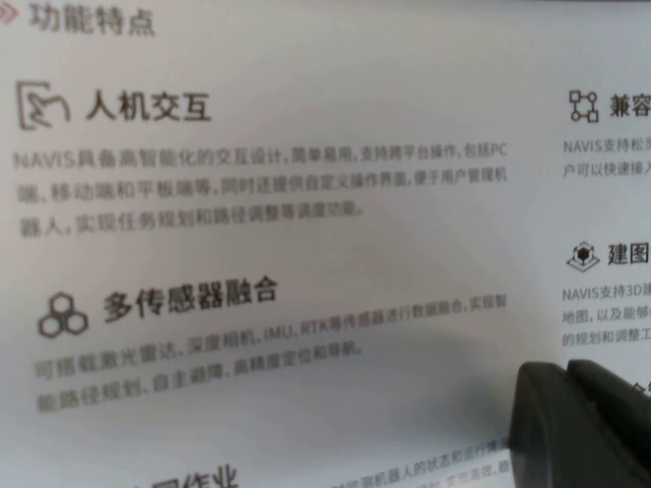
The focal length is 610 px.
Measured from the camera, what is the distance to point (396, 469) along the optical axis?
145 millimetres

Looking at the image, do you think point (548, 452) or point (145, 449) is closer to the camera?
point (548, 452)

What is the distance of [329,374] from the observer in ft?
0.44

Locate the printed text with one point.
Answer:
(254, 203)

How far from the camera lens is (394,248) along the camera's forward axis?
138mm

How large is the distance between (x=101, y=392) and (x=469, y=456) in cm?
8.6

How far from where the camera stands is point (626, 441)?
0.09 m

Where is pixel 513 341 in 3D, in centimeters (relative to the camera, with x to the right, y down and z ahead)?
(4.7, 2.2, 15.3)

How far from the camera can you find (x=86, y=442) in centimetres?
11.9

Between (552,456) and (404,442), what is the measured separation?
2.54 inches

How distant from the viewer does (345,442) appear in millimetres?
137

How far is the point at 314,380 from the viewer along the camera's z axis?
13.4cm

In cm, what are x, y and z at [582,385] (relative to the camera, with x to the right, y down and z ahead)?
(4.2, 2.2, 10.0)

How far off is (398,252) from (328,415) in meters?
0.04

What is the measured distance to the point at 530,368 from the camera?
10.8 centimetres
